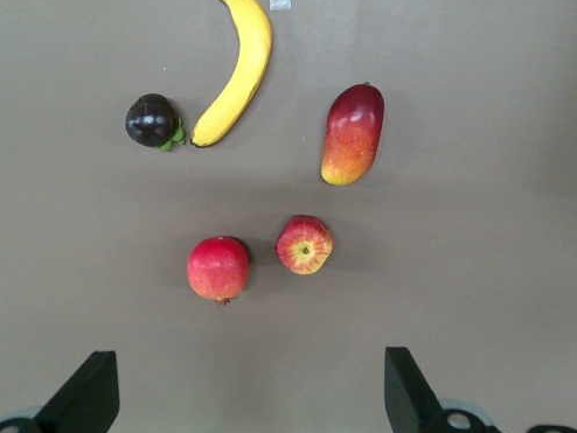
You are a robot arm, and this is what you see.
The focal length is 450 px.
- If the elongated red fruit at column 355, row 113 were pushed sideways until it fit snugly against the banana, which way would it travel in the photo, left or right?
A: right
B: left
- B
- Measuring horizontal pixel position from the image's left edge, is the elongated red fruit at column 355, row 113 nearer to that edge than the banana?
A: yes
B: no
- B
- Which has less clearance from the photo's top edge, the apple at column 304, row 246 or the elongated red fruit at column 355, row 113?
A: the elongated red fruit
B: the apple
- A
